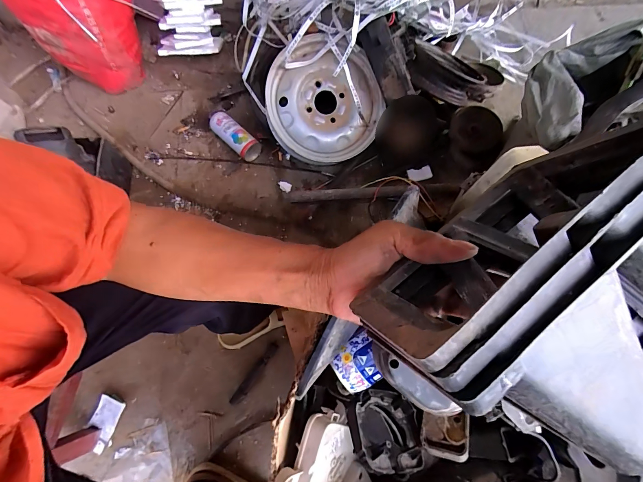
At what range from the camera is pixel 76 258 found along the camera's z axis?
0.240 meters

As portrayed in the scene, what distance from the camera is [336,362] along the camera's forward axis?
13.61 inches

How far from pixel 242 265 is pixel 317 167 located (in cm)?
67.1

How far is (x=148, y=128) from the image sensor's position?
0.938 metres

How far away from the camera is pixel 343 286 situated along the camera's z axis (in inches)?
9.20

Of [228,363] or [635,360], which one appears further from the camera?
[228,363]

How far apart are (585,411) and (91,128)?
1188 mm

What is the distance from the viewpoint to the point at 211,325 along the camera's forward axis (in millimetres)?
514

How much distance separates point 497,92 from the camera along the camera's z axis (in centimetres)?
97.6

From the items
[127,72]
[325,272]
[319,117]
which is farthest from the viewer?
[127,72]

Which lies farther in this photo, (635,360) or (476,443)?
(476,443)

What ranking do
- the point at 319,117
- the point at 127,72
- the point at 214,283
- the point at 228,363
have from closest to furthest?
the point at 214,283 < the point at 228,363 < the point at 319,117 < the point at 127,72

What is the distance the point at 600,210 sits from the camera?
13.1cm

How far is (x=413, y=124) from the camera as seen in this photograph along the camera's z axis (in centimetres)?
77.2

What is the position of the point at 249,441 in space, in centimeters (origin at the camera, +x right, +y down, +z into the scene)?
(-15.7, 44.1, 68.3)

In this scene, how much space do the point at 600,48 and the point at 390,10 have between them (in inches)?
14.65

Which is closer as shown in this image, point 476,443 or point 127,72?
point 476,443

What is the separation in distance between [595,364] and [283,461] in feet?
1.151

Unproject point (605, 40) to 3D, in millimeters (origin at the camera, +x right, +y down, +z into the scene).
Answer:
(462, -326, 507)

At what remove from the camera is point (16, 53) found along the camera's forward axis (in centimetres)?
103.2

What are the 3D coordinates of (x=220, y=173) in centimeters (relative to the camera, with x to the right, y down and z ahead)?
(-28.9, -19.4, 89.2)

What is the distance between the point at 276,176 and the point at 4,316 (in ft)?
2.394

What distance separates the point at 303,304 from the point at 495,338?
0.548ft
